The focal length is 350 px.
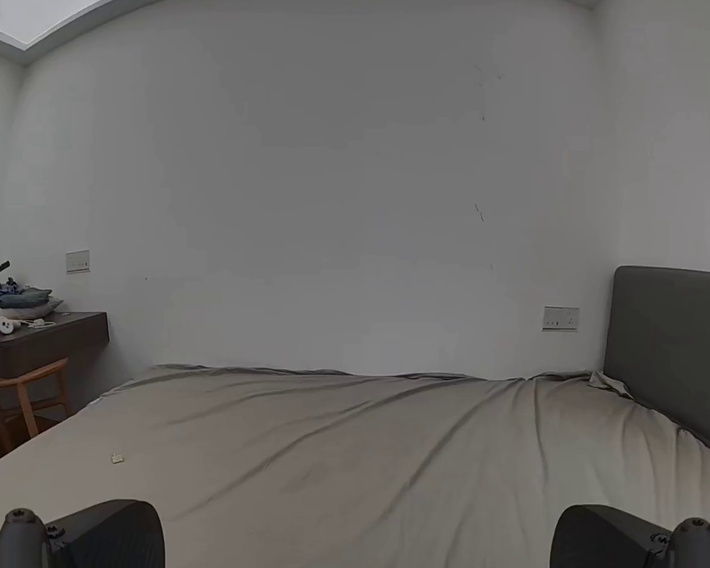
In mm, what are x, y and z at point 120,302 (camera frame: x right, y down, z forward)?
(-1061, 48, 1352)

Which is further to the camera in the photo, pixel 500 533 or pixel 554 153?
pixel 554 153

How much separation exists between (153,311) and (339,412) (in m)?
0.954

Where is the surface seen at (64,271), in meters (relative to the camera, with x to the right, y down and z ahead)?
(-1.441, -0.125, 1.352)

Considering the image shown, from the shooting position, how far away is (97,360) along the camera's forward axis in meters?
1.376

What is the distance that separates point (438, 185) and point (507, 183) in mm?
274

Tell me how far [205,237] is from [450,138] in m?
1.027

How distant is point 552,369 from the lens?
4.220 ft

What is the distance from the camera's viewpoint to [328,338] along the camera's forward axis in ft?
4.349

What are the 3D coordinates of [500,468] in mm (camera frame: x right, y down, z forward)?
(325, 398, 646)

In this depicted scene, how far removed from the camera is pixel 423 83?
4.043 feet

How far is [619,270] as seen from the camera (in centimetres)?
118.3

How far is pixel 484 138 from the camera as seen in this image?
4.058 feet

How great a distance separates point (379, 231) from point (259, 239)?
45.6cm

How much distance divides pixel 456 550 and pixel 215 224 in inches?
52.00

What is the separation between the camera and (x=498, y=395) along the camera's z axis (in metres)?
1.089

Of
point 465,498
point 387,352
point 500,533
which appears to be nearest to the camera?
point 500,533

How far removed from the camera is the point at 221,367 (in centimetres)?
135.0

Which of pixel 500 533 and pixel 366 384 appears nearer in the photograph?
pixel 500 533

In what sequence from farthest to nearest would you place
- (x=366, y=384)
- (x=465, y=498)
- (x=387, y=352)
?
1. (x=387, y=352)
2. (x=366, y=384)
3. (x=465, y=498)

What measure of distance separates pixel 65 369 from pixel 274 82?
142.2cm

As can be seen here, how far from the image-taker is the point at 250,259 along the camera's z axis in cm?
131.8

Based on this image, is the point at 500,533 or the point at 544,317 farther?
the point at 544,317
